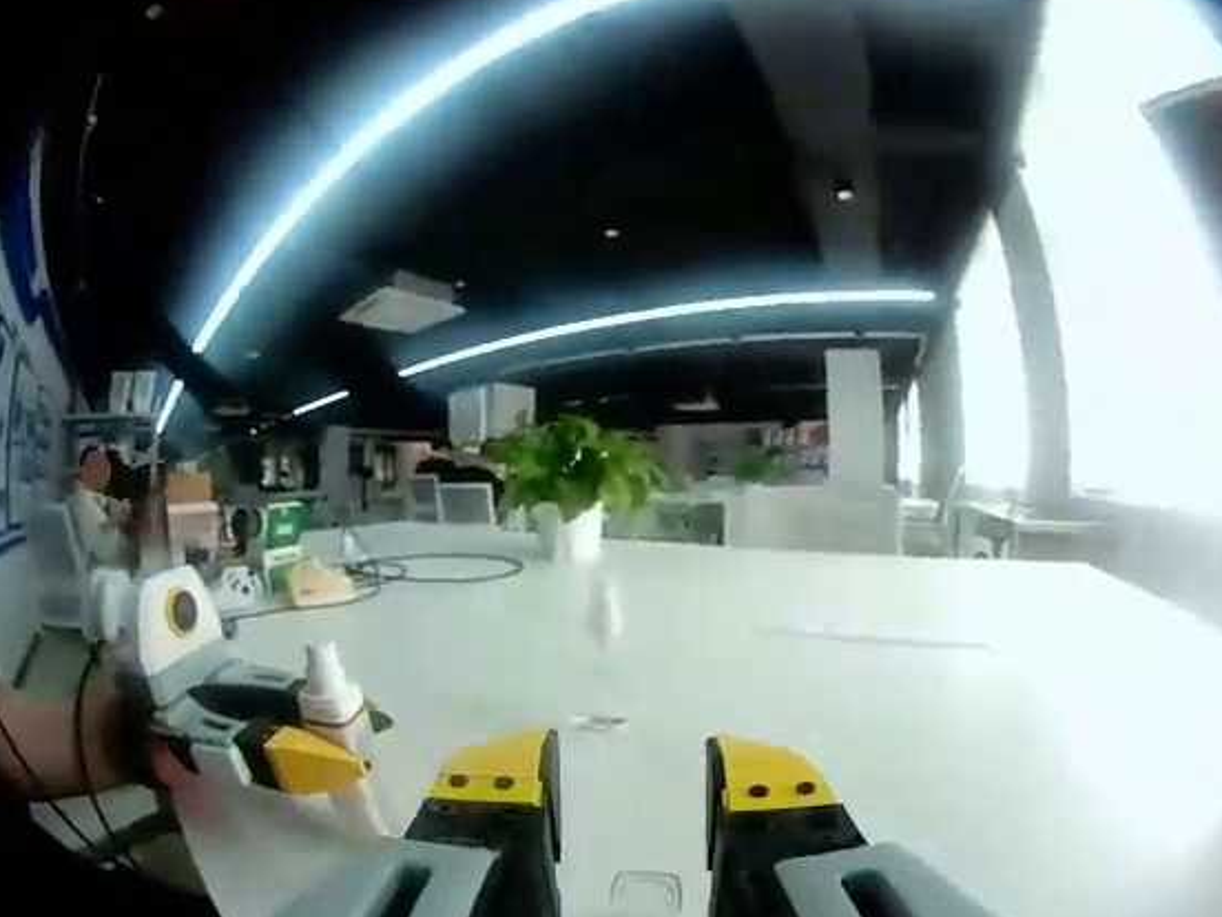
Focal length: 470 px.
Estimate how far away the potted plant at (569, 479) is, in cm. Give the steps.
Physical size ≈ 26.5 cm
Opposite edges: (530, 510), (630, 434)
Size in pixels = √((630 − 530)² + (510 − 434)²) = 126 px
Depth = focal length × physical size ÷ size in pixels = 470 × 26.5 ÷ 126 = 98.8 cm
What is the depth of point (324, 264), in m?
2.585
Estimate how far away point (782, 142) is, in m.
1.886
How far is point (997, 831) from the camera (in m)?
0.158
